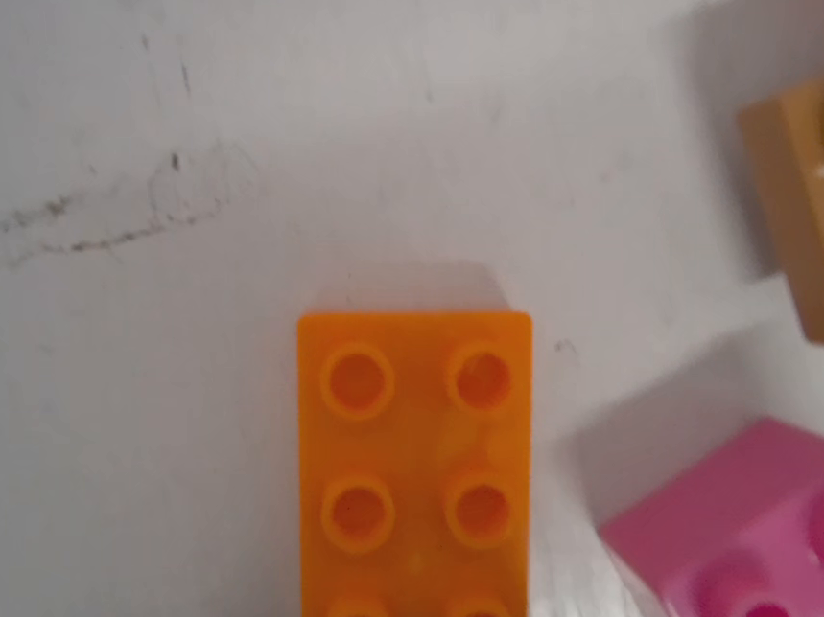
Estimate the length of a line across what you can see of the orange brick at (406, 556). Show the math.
Physical span ≈ 2.8 cm
Edges: (300, 557), (526, 555)
Span in the image = sqrt((526 - 300)^2 + (557 - 555)^2) = 226 px
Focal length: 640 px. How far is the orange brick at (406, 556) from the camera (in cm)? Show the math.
Distance = focal length * physical span / span in the image = 640 * 2.8 / 226 = 7.9 cm
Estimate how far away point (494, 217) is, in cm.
8.9
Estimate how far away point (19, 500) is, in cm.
9.0
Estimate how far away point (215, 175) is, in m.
0.087
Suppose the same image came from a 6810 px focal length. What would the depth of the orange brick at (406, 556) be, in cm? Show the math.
Distance = focal length * physical span / span in the image = 6810 * 2.8 / 226 = 84.4 cm
